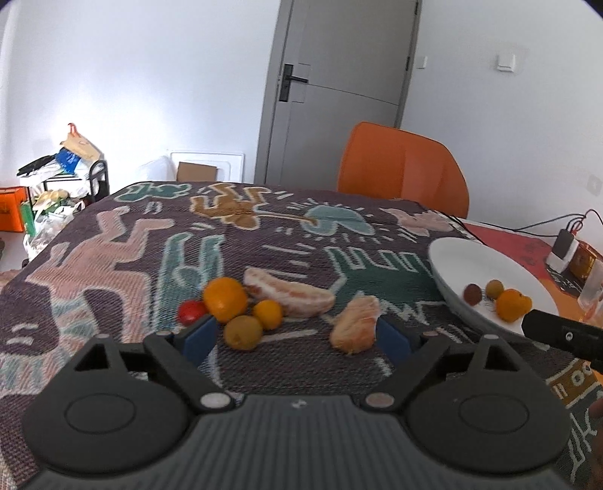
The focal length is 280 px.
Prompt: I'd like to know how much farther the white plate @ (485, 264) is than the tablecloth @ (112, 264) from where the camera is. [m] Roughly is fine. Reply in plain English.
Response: The white plate @ (485, 264) sits 0.10m further back.

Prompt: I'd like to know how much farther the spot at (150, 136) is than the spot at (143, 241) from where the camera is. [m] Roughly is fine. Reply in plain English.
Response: The spot at (150, 136) sits 1.12m further back.

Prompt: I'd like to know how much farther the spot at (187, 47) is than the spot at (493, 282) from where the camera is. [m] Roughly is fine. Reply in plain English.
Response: The spot at (187, 47) sits 0.90m further back.

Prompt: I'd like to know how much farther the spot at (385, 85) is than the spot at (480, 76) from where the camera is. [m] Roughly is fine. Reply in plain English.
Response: The spot at (385, 85) sits 0.60m further back.

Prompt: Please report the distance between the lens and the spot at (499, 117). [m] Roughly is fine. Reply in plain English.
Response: Maybe 0.83m.

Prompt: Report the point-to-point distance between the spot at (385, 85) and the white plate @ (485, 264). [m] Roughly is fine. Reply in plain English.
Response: I get 1.57m.

